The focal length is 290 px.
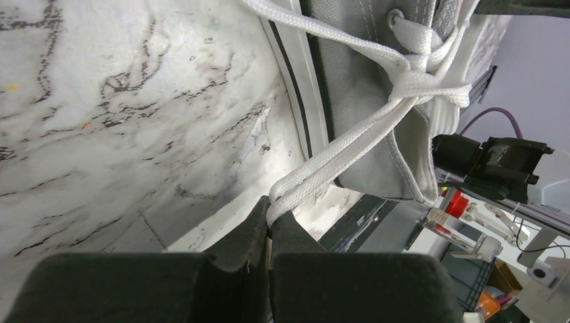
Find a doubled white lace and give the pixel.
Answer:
[336,161]

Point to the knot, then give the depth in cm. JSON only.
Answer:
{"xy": [420, 77], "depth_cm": 11.1}

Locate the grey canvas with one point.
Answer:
(366, 114)

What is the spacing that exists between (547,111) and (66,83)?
31.90 inches

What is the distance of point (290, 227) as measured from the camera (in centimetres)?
9.8

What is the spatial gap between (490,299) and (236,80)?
2838mm

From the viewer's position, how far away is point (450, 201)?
4.533ft

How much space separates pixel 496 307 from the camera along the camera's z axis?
7.198 feet

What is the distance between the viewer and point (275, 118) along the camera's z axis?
0.490 feet

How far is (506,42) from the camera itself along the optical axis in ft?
1.954

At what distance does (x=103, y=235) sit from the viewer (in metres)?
0.105

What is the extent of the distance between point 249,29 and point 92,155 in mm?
71

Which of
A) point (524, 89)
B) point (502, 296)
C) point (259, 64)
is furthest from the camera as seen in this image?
point (502, 296)

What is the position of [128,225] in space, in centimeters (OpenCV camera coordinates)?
(-6.1, 2.3, 11.2)

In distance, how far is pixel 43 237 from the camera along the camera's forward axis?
0.090 m

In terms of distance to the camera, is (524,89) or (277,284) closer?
(277,284)

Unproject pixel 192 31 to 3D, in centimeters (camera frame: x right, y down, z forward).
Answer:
(-3.2, -4.4, 9.6)

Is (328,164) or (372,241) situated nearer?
(328,164)

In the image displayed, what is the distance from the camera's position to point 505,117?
66.5cm

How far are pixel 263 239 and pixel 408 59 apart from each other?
86 millimetres
